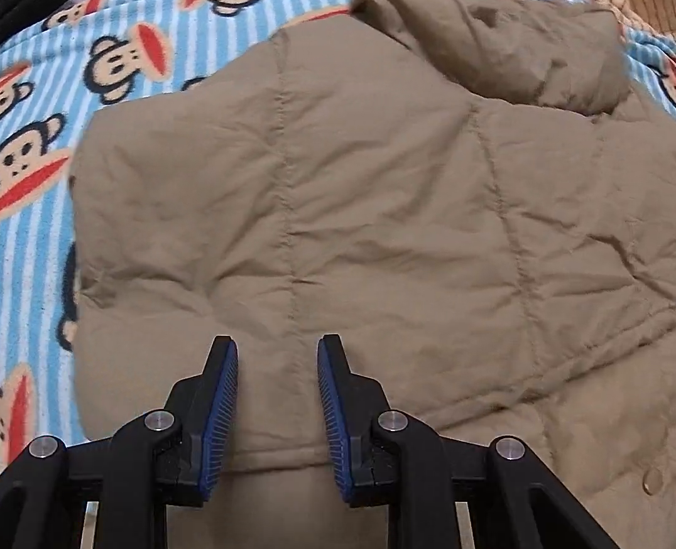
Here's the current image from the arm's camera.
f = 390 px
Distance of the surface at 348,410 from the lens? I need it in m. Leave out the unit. 0.085
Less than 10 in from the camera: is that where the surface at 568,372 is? yes
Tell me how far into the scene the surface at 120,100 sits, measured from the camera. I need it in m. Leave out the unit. 0.210
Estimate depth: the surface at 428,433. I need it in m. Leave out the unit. 0.077
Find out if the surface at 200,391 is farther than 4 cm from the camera yes
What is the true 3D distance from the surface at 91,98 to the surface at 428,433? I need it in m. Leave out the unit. 0.275
